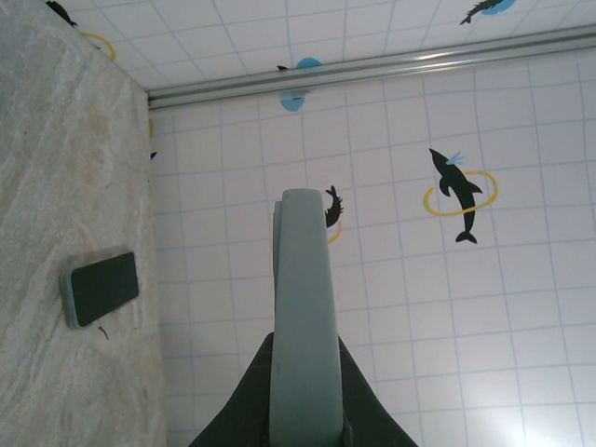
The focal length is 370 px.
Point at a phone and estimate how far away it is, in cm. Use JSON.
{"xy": [98, 288], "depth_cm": 45.8}
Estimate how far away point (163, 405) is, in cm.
61.5
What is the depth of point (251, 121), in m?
0.721
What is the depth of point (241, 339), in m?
0.693
